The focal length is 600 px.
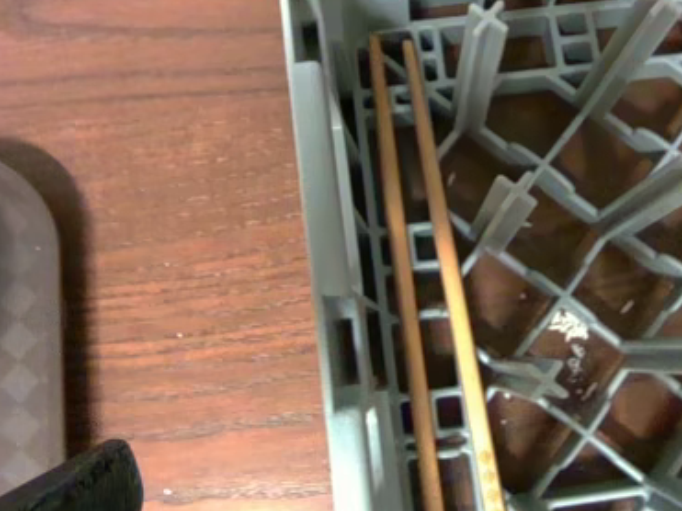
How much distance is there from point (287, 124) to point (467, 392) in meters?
0.146

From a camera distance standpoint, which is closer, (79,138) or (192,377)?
(192,377)

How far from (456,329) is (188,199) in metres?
0.138

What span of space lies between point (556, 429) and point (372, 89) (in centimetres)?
16.1

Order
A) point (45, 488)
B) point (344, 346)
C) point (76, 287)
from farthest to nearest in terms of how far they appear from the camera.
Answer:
point (76, 287) → point (344, 346) → point (45, 488)

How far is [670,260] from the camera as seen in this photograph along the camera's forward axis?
221 millimetres

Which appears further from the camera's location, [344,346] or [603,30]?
[603,30]

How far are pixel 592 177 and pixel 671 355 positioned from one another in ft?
0.304

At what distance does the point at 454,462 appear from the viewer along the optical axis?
0.230 metres

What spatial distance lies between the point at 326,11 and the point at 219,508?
0.639 ft

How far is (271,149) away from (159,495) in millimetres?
153

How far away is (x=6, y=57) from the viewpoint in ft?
0.965

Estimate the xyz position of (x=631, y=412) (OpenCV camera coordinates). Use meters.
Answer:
(0.122, 0.066, 0.235)

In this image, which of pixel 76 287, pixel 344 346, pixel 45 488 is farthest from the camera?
pixel 76 287

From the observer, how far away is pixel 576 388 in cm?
23.8

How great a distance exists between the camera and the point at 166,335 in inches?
10.38

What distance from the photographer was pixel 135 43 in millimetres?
288

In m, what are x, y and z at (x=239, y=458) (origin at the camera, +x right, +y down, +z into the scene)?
(-0.041, 0.084, 0.251)

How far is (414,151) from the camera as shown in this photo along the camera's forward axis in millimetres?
257

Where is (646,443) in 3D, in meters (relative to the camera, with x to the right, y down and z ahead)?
(0.127, 0.079, 0.232)

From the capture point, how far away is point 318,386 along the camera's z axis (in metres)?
0.252

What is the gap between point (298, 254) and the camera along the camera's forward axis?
263mm

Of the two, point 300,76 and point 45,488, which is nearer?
point 45,488
